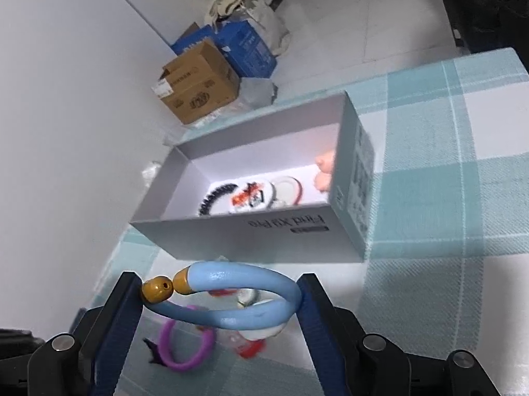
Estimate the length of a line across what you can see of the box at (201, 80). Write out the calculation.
True span: about 28.6 cm
Opposite edges: (167, 105), (226, 62)
Apparent span = sqrt((226 - 167)^2 + (105 - 62)^2) = 73 px
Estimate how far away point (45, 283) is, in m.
0.918
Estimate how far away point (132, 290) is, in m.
0.103
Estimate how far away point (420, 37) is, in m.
0.919
